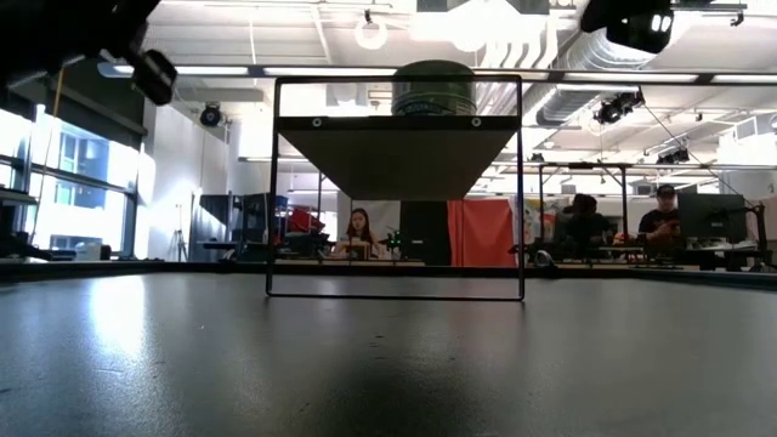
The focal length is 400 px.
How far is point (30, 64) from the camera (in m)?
0.356
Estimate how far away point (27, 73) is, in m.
0.369
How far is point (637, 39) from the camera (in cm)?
38.5
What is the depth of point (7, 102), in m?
0.372
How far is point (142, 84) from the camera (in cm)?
38.0
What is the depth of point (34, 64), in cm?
35.8
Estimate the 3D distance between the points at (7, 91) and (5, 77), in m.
0.017
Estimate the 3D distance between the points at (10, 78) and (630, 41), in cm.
59.0
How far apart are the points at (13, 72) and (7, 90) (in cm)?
2.7
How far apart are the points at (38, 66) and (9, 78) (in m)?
0.034
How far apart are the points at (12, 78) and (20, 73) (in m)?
0.013
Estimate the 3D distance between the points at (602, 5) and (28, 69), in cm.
49.8
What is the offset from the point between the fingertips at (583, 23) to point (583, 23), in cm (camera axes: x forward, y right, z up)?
-0.2, -0.1, -0.1
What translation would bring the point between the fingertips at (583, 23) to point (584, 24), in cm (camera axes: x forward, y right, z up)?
-0.2, 0.0, -0.2
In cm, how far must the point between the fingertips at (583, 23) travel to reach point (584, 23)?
0.3
